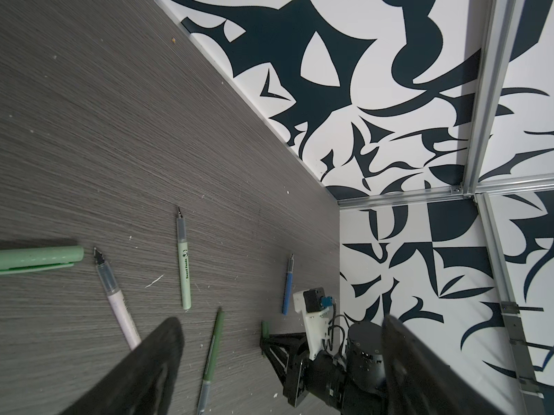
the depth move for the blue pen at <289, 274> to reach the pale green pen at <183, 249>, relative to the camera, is closer
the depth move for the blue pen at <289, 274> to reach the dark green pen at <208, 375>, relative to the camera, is closer
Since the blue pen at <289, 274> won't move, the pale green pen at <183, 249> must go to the right in the image to meet it.
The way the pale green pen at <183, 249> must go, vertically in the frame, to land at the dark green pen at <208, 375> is down.
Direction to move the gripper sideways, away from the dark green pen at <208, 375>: right.
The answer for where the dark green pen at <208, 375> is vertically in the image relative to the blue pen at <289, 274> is down.
